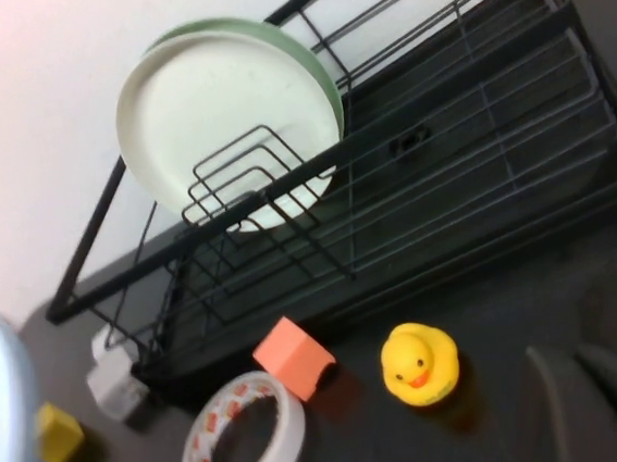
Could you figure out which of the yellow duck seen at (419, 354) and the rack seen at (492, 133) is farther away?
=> The rack
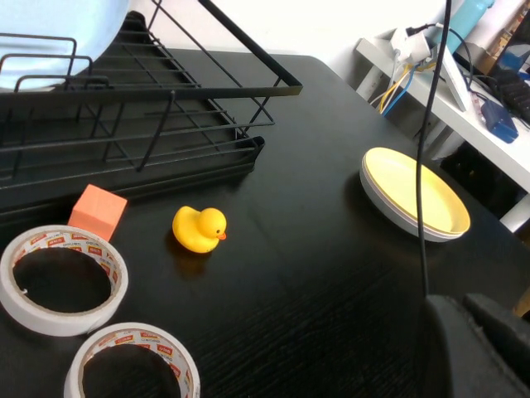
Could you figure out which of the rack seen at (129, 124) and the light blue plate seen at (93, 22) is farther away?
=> The rack
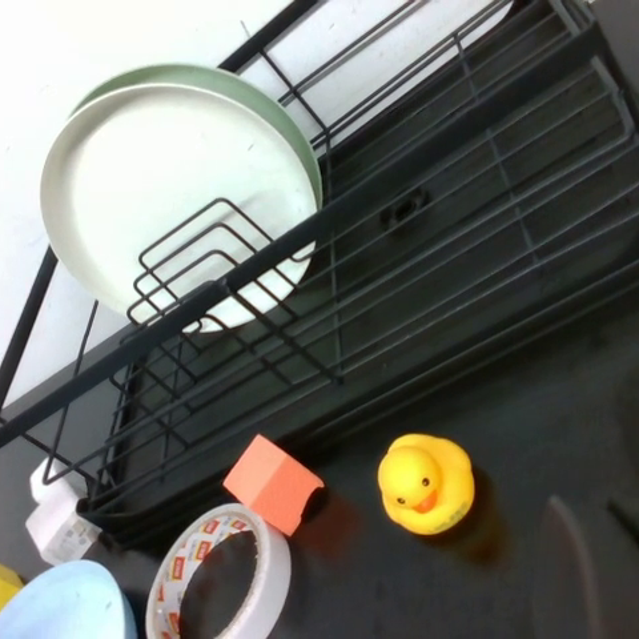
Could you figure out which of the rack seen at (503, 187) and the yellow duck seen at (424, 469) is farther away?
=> The rack
